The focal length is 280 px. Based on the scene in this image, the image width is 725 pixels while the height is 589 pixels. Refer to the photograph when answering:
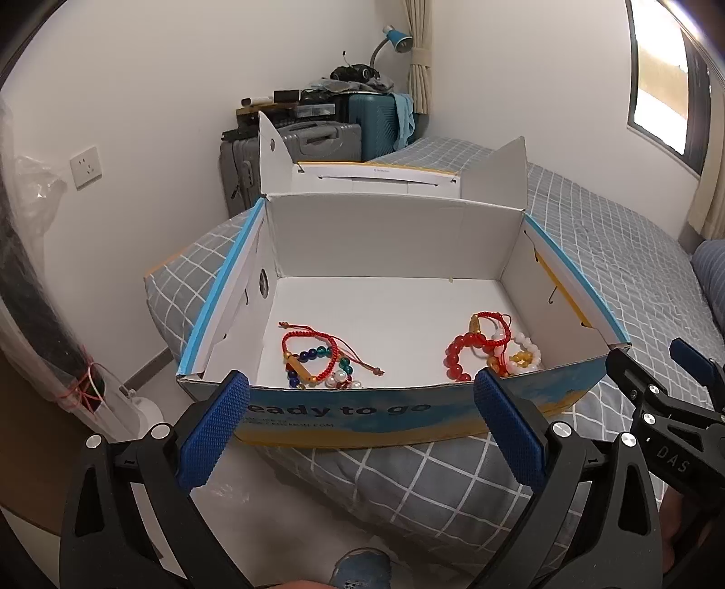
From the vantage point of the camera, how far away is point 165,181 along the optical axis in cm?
62.0

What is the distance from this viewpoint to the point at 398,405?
0.482 ft

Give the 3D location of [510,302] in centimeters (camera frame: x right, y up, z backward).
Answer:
(20.9, -0.7, -34.8)

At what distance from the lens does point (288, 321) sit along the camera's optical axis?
1.011ft

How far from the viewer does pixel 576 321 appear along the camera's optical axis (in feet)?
0.725

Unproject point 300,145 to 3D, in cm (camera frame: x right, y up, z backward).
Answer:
(-17.0, 42.9, -68.7)

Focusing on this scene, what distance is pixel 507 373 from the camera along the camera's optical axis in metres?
0.250

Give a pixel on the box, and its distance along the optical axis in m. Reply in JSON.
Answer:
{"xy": [399, 408], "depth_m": 0.150}

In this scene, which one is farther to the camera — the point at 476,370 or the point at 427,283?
the point at 427,283

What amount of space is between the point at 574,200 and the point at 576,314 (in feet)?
3.008

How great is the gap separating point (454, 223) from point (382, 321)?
0.490 ft

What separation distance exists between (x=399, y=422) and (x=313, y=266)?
23.8cm

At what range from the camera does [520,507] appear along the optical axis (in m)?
0.160

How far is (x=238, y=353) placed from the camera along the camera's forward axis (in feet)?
0.698

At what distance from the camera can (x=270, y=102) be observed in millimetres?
701

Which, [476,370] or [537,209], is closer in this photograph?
[476,370]

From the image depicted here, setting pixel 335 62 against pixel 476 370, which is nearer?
pixel 476 370

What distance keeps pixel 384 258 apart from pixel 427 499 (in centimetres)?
27.8
